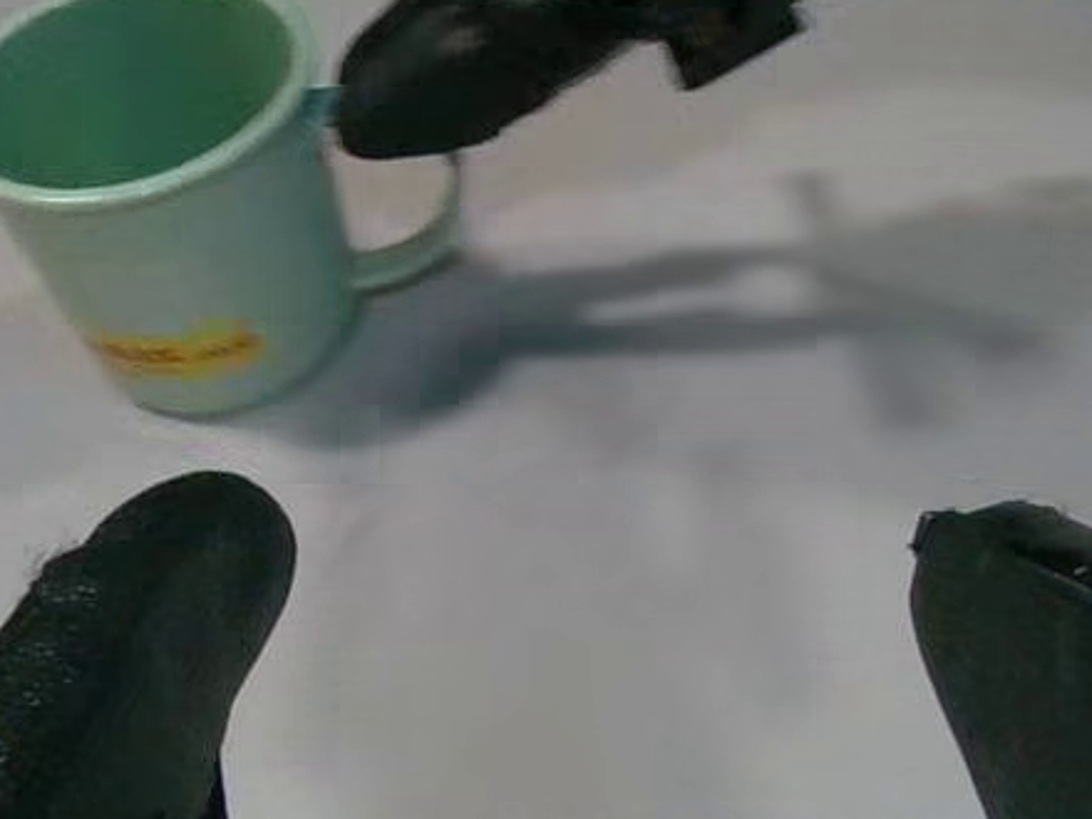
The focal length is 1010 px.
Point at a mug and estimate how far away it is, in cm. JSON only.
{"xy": [165, 184], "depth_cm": 21.5}
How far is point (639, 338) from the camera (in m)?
0.276
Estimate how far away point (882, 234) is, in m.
0.295
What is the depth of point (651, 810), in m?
0.196
